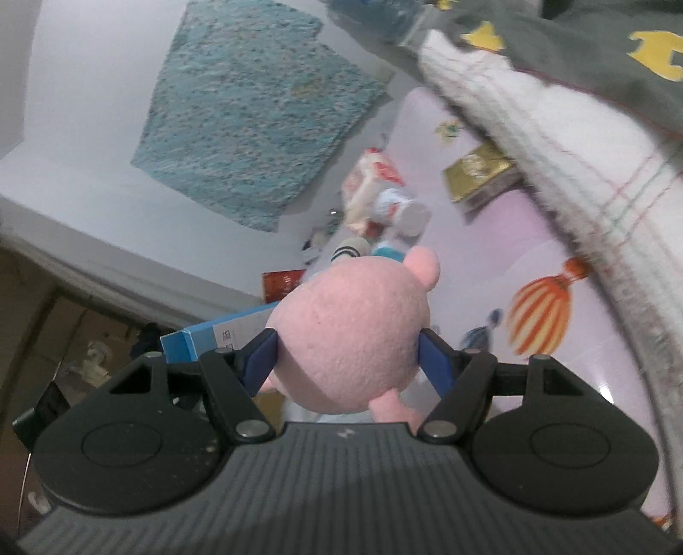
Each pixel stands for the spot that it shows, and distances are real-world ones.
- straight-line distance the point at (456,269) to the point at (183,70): 1832 mm
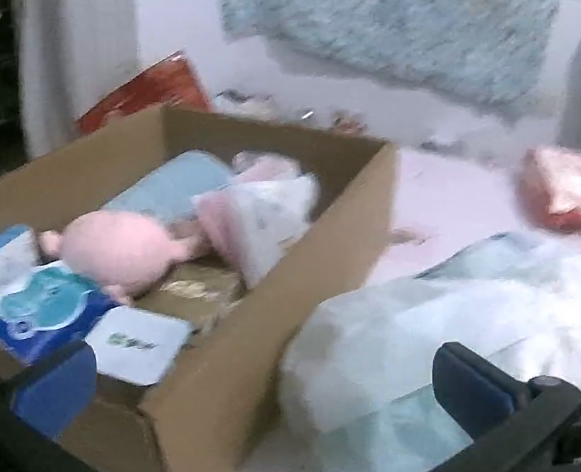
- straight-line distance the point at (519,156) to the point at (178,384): 1892 mm
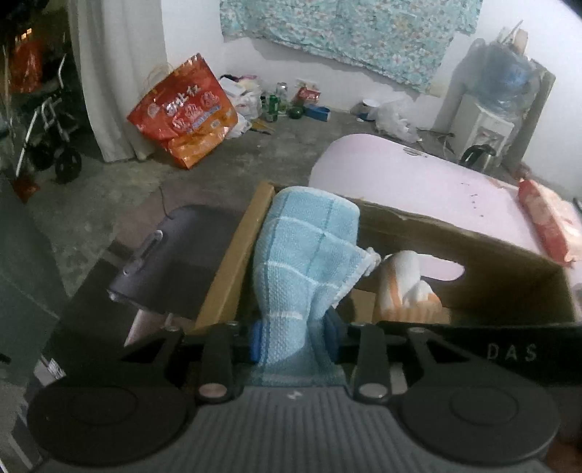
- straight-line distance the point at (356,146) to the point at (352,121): 1115 mm
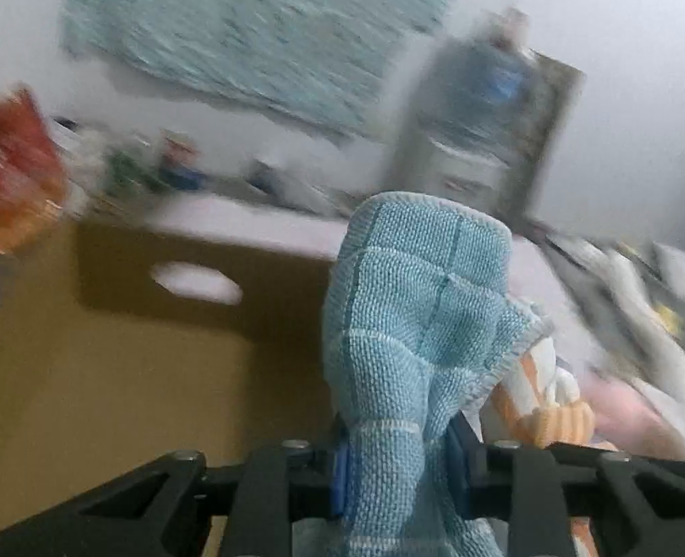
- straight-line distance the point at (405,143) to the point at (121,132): 1101 mm
